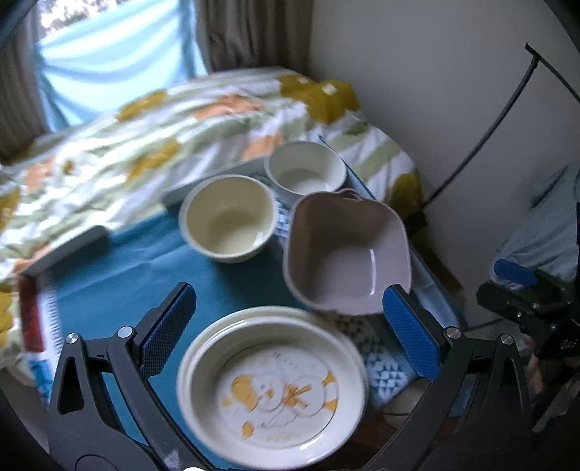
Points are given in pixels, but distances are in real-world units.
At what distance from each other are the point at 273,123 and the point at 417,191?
21.72 inches

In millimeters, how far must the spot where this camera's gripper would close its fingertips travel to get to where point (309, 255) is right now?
162

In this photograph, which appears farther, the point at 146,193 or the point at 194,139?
the point at 194,139

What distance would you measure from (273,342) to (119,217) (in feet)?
1.673

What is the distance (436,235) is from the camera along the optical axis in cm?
85.5

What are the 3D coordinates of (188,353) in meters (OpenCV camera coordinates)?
(-0.105, 0.136, 0.184)

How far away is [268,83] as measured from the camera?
2.878 feet

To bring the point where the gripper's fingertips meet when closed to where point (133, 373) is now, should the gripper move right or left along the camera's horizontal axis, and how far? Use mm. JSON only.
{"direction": "left", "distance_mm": 46}

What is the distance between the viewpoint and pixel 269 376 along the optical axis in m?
0.194

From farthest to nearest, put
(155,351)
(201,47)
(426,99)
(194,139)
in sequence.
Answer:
(201,47), (426,99), (194,139), (155,351)

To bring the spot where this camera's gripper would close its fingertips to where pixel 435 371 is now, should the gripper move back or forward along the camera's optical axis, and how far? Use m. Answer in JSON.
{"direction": "back", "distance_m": 0.078}

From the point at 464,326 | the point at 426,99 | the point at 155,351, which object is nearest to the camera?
the point at 155,351

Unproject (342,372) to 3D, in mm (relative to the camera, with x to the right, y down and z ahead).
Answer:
(57, 165, 198)

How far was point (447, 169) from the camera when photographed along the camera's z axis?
0.709 m

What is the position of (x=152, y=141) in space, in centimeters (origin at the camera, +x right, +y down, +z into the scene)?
(-48.5, -28.2, 63.9)

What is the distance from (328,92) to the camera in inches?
28.44

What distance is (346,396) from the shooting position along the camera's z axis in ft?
0.600

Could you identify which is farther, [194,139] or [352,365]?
[194,139]

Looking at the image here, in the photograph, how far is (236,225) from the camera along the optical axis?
11.82 inches

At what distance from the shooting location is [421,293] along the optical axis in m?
0.276

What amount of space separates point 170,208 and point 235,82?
32.46 inches

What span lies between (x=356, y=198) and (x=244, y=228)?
155 millimetres

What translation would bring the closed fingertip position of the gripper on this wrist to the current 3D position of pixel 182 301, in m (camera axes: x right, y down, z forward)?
(-0.049, 0.002, -0.040)

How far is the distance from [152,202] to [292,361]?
0.505 meters

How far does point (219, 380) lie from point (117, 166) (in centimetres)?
73.8

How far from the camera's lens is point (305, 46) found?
1.034 metres

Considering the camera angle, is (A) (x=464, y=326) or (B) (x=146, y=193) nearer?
(A) (x=464, y=326)
